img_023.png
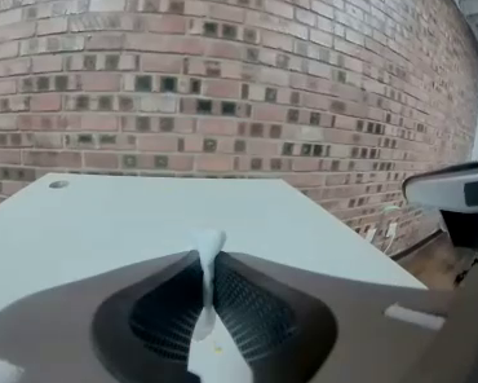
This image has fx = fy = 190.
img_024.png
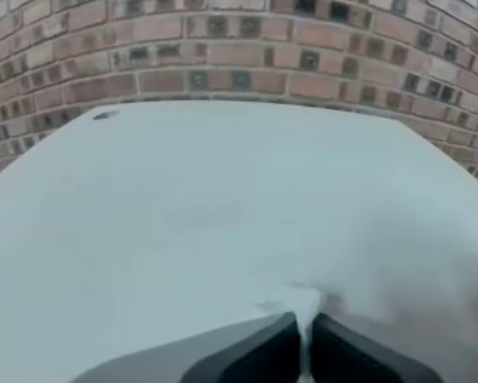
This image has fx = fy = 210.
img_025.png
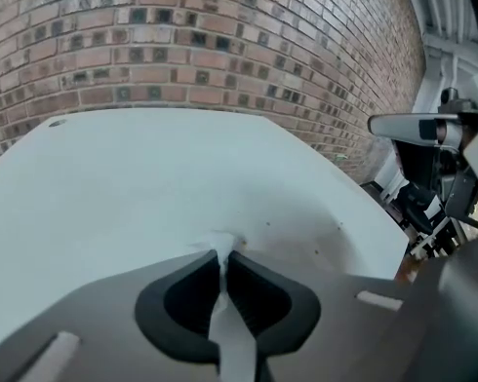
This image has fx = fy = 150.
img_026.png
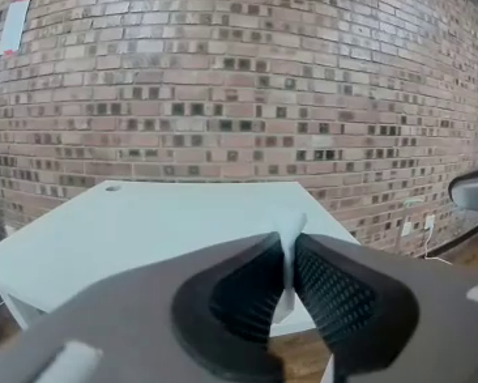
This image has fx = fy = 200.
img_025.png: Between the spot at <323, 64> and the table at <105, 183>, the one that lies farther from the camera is the spot at <323, 64>.
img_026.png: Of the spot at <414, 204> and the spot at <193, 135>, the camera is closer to the spot at <193, 135>.
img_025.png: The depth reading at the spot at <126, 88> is 12.1 in.
